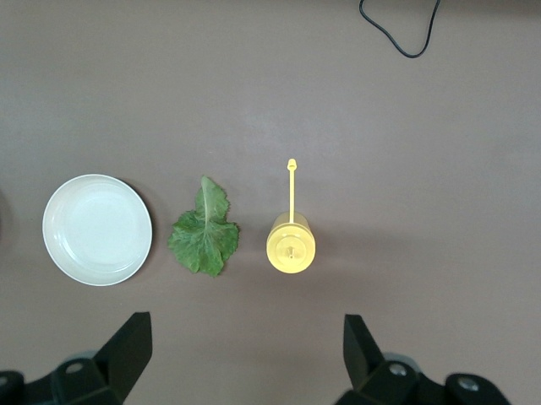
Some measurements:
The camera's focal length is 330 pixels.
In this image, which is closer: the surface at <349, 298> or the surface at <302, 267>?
the surface at <302, 267>
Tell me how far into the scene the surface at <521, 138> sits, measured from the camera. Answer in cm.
53.8 centimeters
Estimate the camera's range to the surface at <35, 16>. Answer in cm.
57.1 centimeters
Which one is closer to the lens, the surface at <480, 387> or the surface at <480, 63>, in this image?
the surface at <480, 387>
